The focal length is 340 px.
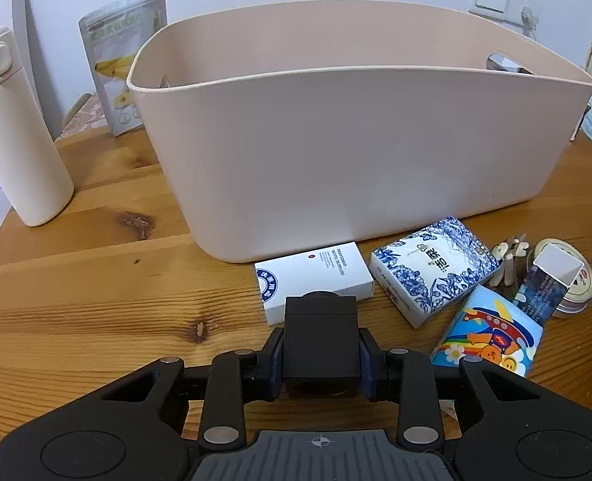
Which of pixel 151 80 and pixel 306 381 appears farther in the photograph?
pixel 151 80

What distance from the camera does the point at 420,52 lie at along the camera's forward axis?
0.30 metres

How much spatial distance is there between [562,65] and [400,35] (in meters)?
0.17

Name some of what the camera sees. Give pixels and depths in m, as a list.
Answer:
- black box (321, 344): 0.127 m

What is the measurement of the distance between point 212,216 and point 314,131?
0.223 ft

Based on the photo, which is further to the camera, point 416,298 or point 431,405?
point 416,298

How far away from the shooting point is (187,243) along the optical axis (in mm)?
222

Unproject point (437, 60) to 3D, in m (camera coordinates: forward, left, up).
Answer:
(0.304, -0.148, 0.197)

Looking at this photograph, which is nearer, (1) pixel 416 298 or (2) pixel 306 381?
(2) pixel 306 381

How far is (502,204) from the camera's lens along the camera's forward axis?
0.709 ft

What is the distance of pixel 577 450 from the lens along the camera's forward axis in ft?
0.13

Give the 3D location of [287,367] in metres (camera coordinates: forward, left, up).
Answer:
(0.121, 0.004, -0.047)

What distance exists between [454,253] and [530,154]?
88 mm

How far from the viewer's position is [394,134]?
0.14 m

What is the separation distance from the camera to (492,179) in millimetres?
185

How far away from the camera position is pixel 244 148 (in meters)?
0.13

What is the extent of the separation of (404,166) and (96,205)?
25.0cm

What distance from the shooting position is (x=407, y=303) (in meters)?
0.16
